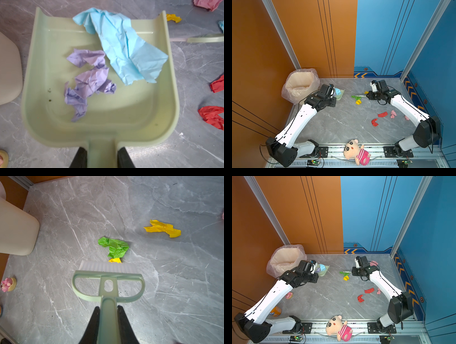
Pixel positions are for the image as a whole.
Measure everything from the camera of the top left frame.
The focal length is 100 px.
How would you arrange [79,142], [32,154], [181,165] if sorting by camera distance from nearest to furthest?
1. [79,142]
2. [32,154]
3. [181,165]

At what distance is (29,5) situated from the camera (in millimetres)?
325

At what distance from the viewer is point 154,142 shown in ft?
0.244

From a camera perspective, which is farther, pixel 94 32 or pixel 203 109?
pixel 203 109

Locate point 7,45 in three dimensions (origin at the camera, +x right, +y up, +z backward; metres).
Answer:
(-0.272, 0.095, -0.244)

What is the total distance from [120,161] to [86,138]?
0.027 m

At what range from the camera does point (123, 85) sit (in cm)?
11.7

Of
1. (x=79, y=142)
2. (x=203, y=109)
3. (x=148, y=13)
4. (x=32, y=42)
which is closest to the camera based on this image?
(x=79, y=142)

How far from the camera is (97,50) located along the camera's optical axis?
0.385 feet

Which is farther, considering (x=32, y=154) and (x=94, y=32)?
(x=32, y=154)

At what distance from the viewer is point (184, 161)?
33.8 cm

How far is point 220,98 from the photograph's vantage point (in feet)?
1.269

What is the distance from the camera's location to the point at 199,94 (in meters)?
0.377

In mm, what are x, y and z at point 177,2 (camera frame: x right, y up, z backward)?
(249, 294, -419)

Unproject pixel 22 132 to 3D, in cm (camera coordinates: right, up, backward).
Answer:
(-25.2, -12.8, -27.3)

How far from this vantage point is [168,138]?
1.118 feet

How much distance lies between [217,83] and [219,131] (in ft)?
0.471

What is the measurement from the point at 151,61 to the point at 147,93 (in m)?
0.030

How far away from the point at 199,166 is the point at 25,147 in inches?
19.80

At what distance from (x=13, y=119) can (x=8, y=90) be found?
0.296 feet

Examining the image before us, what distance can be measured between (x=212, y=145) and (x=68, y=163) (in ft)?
1.418

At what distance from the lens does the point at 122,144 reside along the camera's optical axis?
72mm

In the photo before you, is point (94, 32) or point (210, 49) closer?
point (94, 32)
